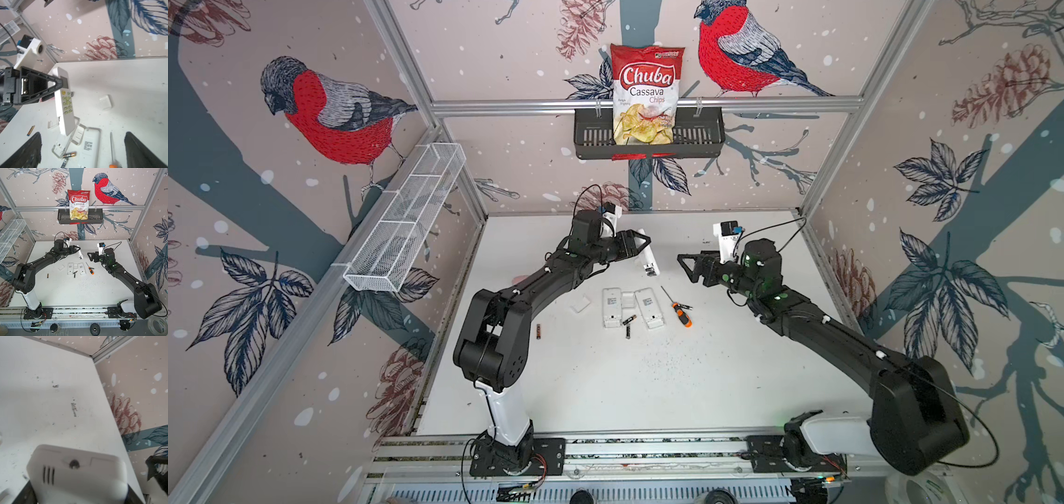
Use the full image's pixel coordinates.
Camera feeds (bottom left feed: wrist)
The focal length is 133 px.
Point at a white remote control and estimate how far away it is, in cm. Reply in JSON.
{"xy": [76, 475], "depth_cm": 6.3}
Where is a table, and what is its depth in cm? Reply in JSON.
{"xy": [6, 378], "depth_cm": 29.3}
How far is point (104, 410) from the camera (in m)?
0.61
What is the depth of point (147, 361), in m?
0.61
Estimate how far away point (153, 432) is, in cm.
63.0
